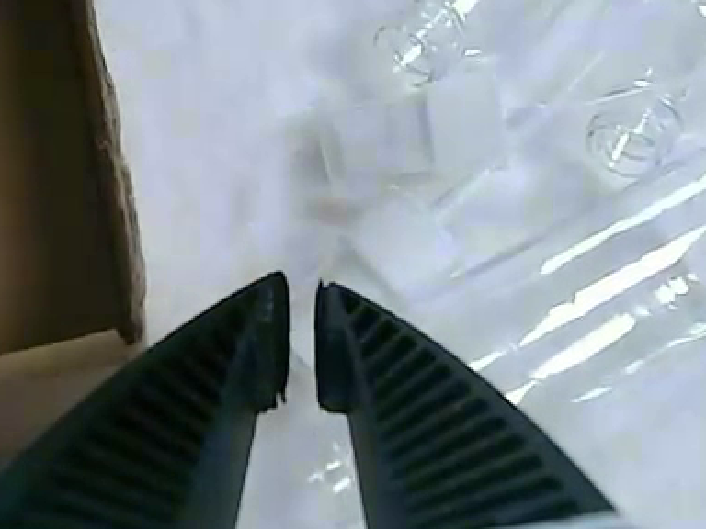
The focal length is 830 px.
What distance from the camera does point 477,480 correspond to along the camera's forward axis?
0.307 ft

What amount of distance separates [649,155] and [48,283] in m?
0.160

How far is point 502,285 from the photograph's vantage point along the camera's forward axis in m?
0.206

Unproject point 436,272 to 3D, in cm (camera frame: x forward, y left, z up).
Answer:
(18.6, -1.9, -0.2)

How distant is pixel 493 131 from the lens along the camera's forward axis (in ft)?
0.691

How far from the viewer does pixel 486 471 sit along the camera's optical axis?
0.095m

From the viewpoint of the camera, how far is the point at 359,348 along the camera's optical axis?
12.2 cm

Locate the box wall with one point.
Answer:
[91, 85]

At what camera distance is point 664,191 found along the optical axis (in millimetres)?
223

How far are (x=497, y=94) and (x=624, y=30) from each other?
64 millimetres

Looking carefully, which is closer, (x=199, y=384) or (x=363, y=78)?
(x=199, y=384)

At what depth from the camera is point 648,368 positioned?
8.08 inches

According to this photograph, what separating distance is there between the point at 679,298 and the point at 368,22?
116mm

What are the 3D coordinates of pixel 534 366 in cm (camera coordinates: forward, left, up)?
(20.0, -4.3, -2.4)

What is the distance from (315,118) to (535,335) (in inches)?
3.26

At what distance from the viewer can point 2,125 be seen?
0.686 ft

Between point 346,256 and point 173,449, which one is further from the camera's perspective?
point 346,256
